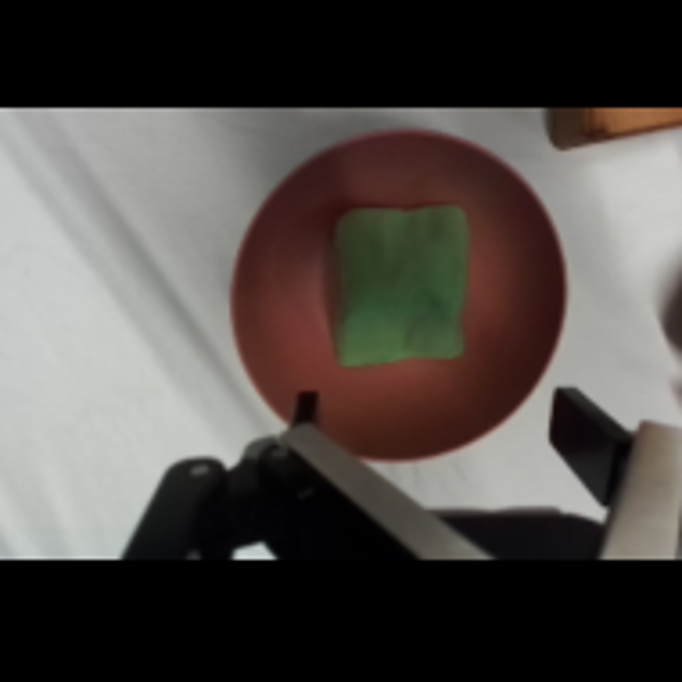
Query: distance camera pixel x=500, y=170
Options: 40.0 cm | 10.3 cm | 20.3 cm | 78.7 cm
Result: 20.3 cm
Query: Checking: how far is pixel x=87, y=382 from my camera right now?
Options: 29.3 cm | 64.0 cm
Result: 29.3 cm
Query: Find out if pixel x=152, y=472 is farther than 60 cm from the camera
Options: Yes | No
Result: No
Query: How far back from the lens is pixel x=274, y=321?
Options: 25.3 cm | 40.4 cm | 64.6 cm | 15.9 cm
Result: 25.3 cm
